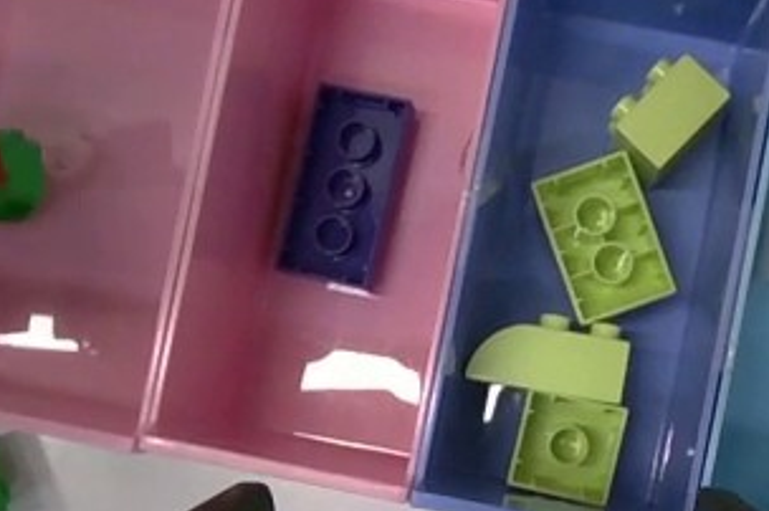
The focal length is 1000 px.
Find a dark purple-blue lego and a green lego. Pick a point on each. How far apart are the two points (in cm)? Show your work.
Dark purple-blue lego: at (352, 170), depth ≈ 32.1 cm
Green lego: at (656, 125), depth ≈ 30.0 cm
Offset in the image plane ≈ 9.6 cm
Depth offset = 32.1 - 30.0 = 2.1 cm
Total distance = √(offset in the image plane² + depth offset²) = √(9.6² + 2.1²) = 9.8 cm
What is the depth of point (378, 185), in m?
0.33
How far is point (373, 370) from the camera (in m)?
0.33
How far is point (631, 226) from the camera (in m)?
0.32
